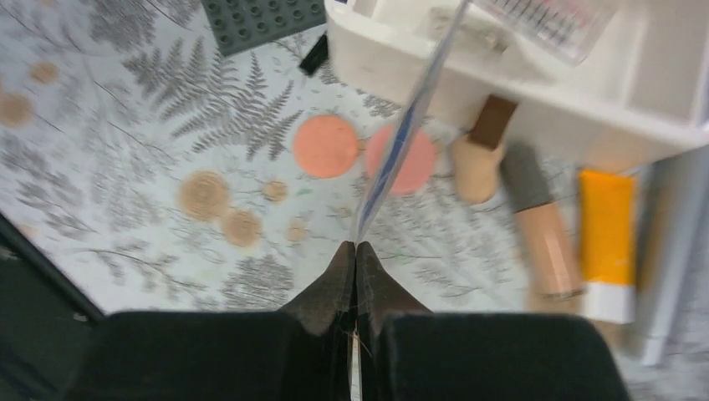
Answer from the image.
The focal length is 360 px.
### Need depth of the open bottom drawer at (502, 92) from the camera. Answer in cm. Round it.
24 cm

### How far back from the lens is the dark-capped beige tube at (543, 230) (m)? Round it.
0.26 m

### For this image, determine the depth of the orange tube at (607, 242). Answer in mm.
273 mm

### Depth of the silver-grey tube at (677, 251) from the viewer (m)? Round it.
0.26 m

